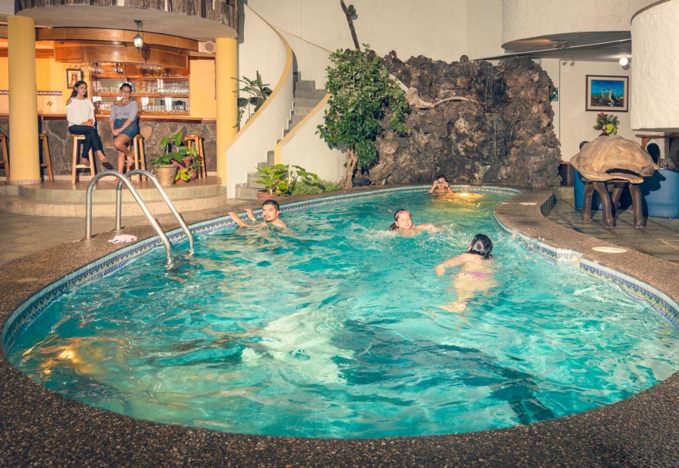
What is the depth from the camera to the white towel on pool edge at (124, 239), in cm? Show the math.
Edges: (108, 240), (137, 238)
Actual size across the view ≈ 36.0 cm
Size in pixels = √((137 − 108)² + (240 − 238)²) = 29 px
Focal length ≈ 610 px
Distance from the camera = focal length × actual size ÷ size in pixels = 610 × 36.0 ÷ 29 = 757.2 cm
